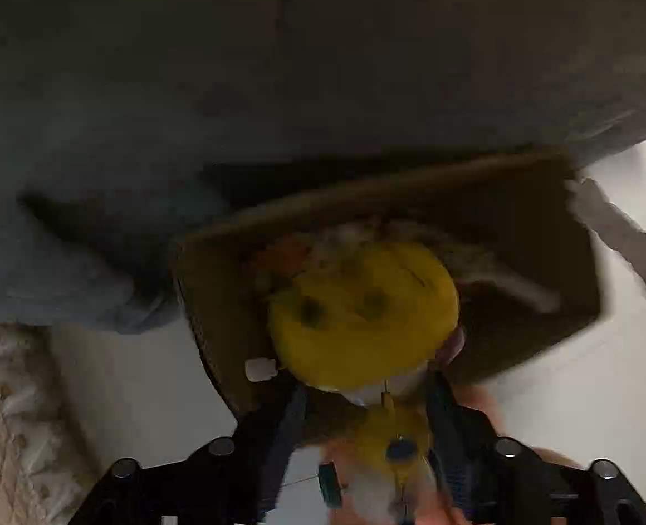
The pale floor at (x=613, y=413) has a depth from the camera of 645 mm.
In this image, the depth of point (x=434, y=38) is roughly 112 mm.
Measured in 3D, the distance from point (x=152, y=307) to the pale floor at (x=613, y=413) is 1122 mm.
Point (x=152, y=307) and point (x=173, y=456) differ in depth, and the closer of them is point (x=152, y=307).
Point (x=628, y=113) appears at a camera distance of 207 mm.
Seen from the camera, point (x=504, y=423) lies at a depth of 613 mm.
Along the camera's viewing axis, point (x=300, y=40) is 101 mm out.
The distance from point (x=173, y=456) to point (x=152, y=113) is 690 mm.
